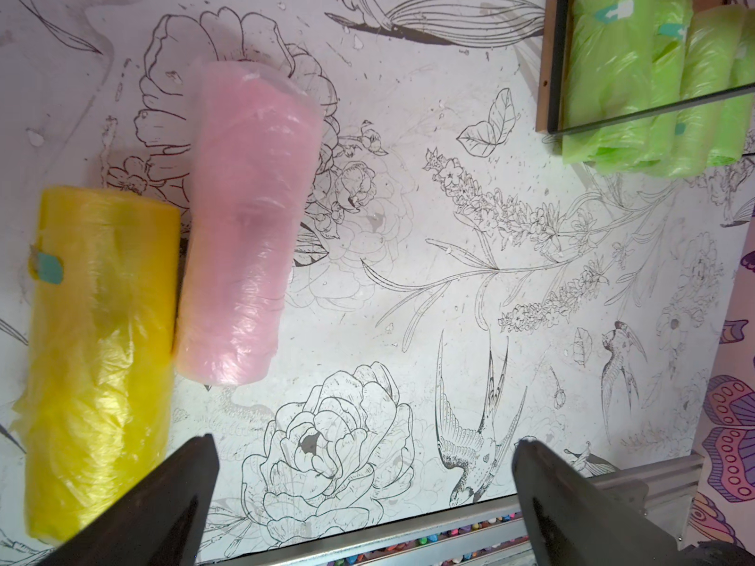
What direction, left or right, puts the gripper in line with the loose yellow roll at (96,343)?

left

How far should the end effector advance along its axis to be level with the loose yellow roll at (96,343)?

0.038 meters

